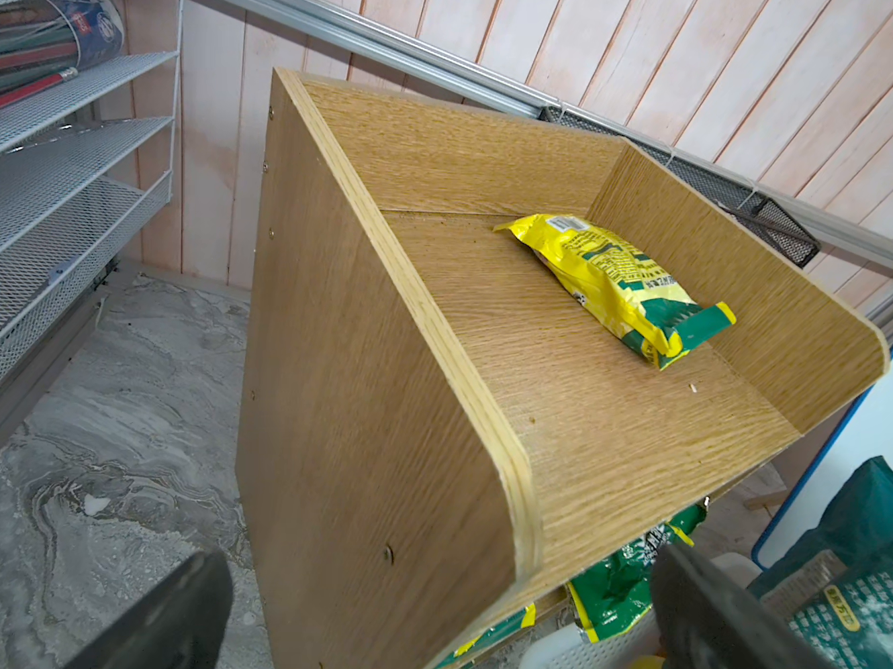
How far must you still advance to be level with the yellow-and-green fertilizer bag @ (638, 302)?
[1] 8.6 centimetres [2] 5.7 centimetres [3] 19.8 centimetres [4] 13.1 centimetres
[3] 19.8 centimetres
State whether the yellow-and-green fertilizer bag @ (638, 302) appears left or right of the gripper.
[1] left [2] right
[2] right
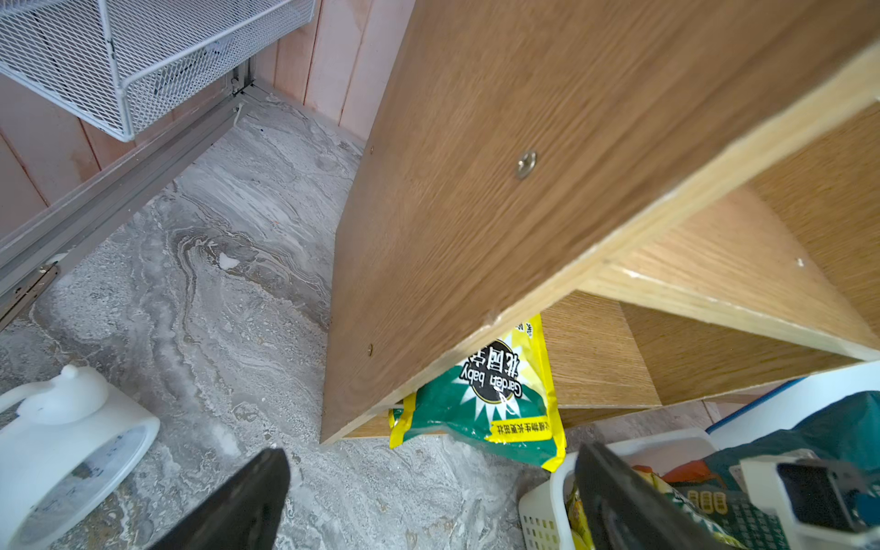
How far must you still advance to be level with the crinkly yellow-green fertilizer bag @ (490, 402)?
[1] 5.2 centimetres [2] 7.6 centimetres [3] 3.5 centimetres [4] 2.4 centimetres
[2] 7.6 centimetres
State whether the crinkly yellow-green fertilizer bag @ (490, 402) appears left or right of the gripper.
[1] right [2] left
[1] right
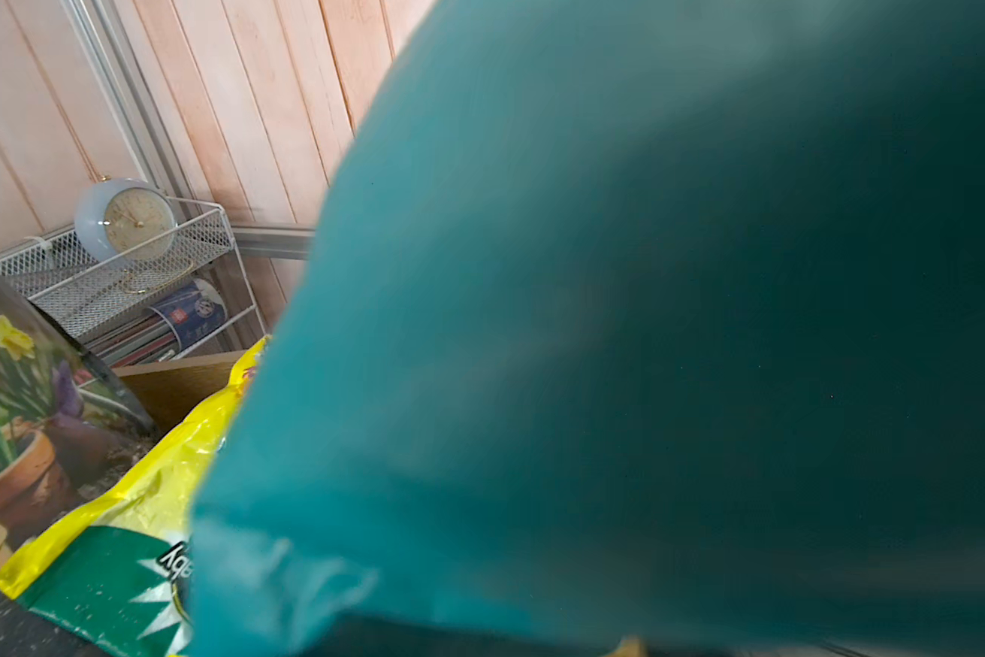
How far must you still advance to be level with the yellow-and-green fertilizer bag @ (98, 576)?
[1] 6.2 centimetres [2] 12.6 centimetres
[1] 6.2 centimetres
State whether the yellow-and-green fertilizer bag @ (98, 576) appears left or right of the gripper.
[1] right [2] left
[2] left
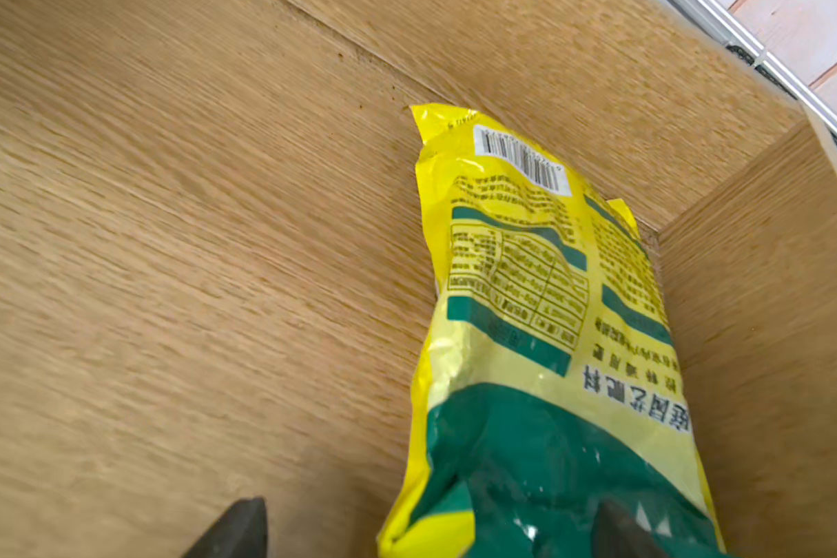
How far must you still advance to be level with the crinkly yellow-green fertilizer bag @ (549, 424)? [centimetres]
1.7 centimetres
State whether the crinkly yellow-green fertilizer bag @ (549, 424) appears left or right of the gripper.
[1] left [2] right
[2] right
